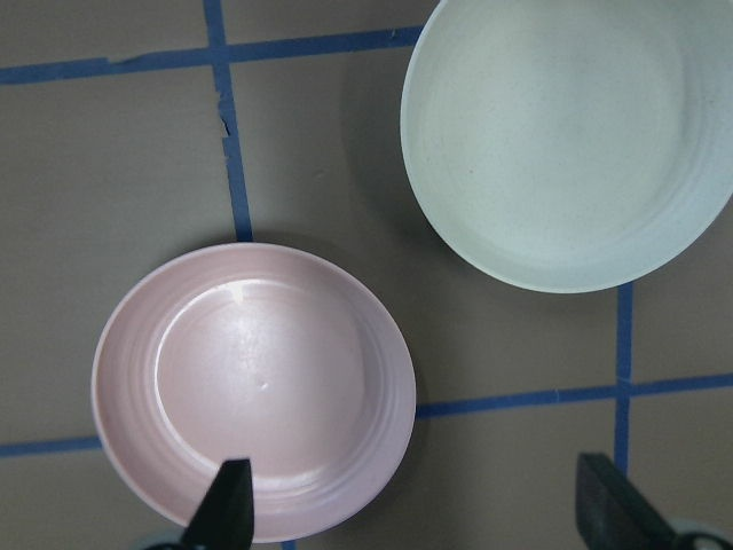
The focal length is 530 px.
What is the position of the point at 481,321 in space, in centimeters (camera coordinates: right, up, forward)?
(7.4, -2.9, 35.2)

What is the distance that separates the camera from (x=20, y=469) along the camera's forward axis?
1.220 ft

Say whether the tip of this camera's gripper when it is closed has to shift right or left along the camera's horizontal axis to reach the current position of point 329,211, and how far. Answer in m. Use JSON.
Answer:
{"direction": "left", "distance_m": 0.038}

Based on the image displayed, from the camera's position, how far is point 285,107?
0.32 meters

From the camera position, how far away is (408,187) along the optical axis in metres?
0.33

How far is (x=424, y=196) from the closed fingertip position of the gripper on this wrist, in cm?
17.8

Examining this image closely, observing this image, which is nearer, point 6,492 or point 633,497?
point 633,497

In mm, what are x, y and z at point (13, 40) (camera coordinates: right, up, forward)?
(-205, 136, 303)

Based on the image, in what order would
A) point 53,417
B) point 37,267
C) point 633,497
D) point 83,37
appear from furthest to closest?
point 53,417 → point 37,267 → point 83,37 → point 633,497

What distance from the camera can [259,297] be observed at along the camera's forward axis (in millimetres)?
342

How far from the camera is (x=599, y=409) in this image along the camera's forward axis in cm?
36.8

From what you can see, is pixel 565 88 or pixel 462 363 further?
pixel 462 363

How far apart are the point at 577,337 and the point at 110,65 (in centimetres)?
33.6

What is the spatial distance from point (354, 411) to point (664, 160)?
0.825 feet

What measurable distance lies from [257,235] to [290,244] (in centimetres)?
2.1

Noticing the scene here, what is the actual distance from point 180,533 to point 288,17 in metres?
0.36

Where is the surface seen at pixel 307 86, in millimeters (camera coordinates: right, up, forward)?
(-37, 112, 313)

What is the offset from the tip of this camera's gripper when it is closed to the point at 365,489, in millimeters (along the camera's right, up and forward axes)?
(-15, -84, 193)

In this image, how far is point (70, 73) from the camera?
30.8 centimetres

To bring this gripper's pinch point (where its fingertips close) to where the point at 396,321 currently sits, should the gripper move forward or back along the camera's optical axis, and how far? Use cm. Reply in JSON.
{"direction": "forward", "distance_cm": 19.2}

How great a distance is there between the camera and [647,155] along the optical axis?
0.32 metres

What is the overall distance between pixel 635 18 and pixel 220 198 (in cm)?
26.2

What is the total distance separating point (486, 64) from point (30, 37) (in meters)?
0.26

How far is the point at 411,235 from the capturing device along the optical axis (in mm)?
337

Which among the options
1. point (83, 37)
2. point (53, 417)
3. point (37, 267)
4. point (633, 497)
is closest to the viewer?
point (633, 497)

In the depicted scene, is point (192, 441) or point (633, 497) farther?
point (192, 441)

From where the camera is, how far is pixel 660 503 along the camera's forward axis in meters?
0.39
